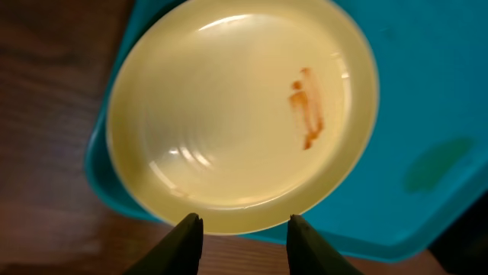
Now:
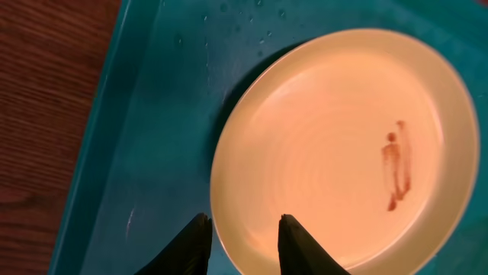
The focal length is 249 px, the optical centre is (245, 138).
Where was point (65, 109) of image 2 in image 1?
out of view
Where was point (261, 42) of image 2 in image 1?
out of view
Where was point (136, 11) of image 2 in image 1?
out of view
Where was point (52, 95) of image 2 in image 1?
out of view
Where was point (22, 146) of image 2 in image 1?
out of view
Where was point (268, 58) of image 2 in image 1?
out of view
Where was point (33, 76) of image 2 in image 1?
out of view
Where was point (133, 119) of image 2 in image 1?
out of view
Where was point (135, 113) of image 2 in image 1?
out of view
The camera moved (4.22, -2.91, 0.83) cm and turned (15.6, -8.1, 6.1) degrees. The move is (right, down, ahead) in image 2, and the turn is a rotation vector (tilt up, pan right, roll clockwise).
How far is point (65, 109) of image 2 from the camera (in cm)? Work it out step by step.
Match in image 1: out of view, so can't triangulate
Estimated depth ≈ 14.2 cm
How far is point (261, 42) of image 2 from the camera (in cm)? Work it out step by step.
Match in image 1: out of view, so can't triangulate
Estimated depth ≈ 15.2 cm
